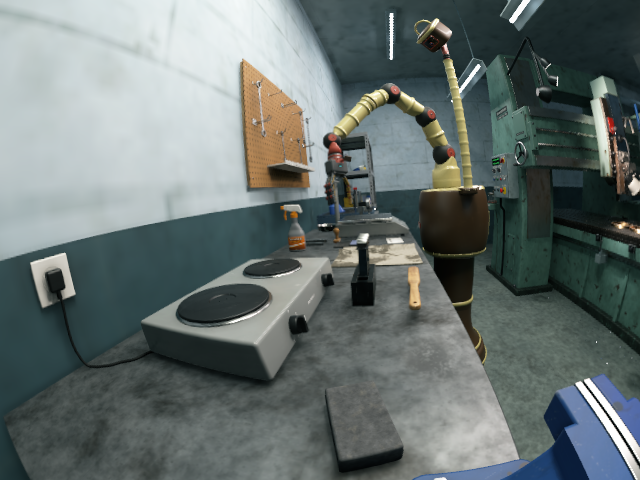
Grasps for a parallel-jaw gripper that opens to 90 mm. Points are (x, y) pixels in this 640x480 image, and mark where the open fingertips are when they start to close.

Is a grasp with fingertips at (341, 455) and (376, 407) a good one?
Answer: No

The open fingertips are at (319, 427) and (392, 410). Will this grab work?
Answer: Yes

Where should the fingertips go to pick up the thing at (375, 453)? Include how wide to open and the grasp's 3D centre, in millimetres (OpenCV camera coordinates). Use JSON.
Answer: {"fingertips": [[321, 434], [395, 419]], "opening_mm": 84, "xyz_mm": [44, 206, 228]}

